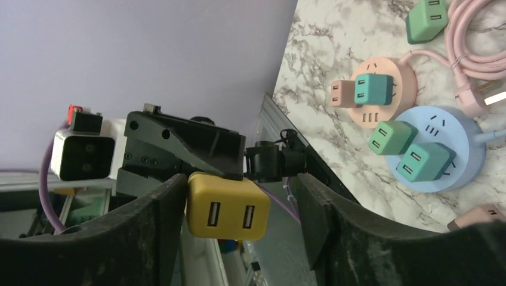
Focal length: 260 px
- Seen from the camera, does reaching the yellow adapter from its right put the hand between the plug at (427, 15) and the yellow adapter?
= yes
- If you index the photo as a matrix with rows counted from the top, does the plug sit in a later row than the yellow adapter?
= no
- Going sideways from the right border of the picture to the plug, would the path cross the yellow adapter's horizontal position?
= no
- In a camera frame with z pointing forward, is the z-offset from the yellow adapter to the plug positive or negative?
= positive
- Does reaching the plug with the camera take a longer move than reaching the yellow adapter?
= yes
